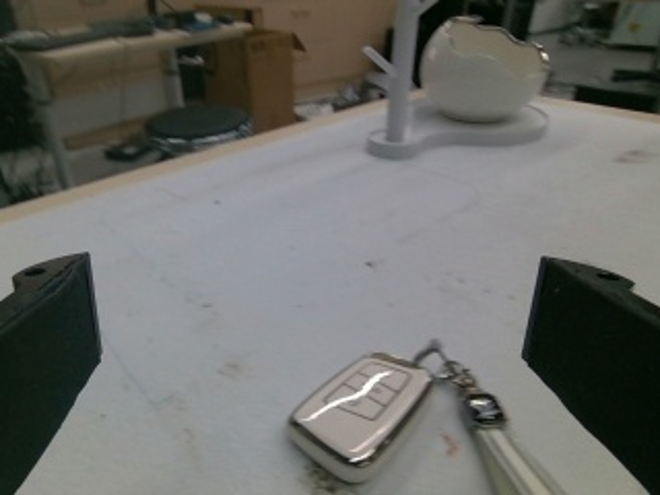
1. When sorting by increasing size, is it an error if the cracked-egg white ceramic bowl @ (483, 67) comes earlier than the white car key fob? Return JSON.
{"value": "yes"}
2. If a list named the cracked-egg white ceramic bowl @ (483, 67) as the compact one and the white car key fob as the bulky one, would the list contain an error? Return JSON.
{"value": "yes"}
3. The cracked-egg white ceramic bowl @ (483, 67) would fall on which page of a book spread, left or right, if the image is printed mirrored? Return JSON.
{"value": "left"}
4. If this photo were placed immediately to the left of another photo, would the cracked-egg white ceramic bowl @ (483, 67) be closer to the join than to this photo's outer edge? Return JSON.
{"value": "yes"}
